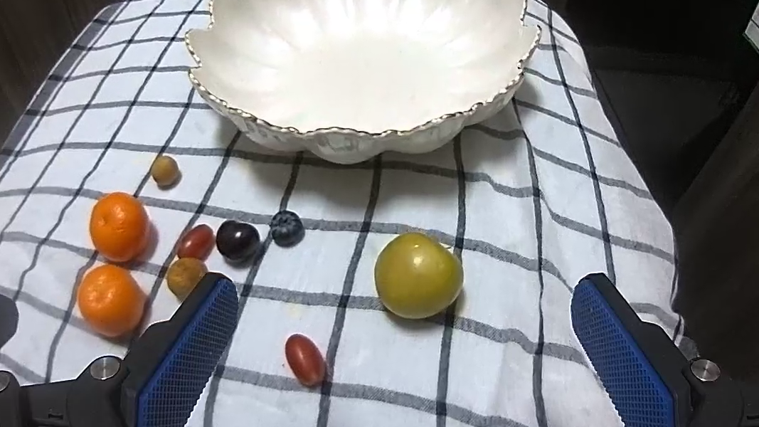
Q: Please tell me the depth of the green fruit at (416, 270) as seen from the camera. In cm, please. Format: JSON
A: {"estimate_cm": 21.7}
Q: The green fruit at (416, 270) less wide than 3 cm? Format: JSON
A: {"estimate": false}
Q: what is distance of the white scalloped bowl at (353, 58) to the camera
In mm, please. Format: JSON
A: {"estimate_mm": 396}
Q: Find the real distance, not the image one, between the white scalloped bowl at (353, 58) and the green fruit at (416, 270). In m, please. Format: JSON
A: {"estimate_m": 0.236}
